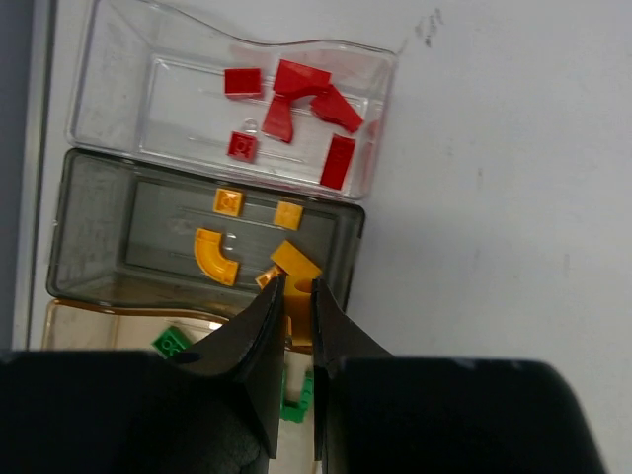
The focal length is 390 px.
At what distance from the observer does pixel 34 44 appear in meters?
0.26

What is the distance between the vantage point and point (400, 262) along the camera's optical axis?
0.886 feet

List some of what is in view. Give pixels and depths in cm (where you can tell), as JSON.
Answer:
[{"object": "amber-toned container", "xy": [99, 321], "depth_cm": 26.3}, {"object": "clear container", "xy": [118, 99]}, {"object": "smoke-tinted container", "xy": [99, 237], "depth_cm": 24.3}]

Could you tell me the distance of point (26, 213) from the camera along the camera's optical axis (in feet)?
0.90

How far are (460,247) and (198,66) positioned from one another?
21.7cm

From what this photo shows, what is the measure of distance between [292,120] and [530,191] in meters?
0.17

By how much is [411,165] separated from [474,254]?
7.6 cm

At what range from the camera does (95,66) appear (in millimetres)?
205

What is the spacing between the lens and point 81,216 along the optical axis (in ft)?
0.72

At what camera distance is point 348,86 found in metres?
0.26

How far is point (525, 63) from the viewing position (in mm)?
259

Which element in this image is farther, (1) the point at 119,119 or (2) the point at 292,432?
(2) the point at 292,432

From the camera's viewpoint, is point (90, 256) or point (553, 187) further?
point (553, 187)

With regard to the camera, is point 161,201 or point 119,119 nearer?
point 119,119

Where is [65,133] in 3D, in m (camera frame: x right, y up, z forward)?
(-0.172, 0.073, 0.264)

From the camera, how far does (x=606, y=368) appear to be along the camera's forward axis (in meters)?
0.28

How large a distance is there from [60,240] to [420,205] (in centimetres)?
22.0

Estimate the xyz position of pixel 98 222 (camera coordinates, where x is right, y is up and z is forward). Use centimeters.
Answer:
(-13.5, 1.0, 23.8)
